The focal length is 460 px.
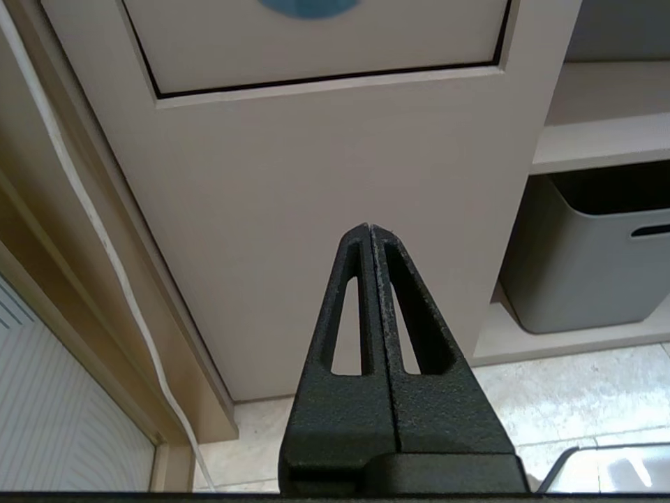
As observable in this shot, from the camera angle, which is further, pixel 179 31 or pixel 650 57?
pixel 650 57

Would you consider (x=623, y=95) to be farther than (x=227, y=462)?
No

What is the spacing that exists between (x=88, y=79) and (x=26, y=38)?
0.201 ft

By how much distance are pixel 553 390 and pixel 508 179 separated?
1.533ft

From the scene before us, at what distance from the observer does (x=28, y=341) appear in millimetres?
404

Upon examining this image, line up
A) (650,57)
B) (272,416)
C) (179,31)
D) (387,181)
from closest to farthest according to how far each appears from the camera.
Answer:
(179,31), (387,181), (650,57), (272,416)

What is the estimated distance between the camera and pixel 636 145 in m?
0.504

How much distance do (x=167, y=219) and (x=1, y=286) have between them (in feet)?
0.506

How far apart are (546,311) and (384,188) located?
0.439 metres

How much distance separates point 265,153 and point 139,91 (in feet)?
0.382

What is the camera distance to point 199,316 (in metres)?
0.591

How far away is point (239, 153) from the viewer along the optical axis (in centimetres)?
42.1

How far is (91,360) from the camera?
0.489 metres

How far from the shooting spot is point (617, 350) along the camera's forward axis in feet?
2.681

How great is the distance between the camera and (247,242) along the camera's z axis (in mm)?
506

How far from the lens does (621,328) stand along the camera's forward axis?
0.803m

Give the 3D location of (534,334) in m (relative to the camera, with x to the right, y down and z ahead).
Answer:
(0.355, 0.147, 0.802)

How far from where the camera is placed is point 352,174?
0.455 m

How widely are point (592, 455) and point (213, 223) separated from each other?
18.20 inches

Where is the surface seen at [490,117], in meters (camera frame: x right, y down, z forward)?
(0.145, -0.125, 0.426)

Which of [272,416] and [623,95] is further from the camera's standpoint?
[272,416]

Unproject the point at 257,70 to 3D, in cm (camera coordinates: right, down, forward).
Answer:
(-6.5, -15.2, 37.9)

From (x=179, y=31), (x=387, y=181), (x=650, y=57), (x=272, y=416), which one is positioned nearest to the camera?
(x=179, y=31)
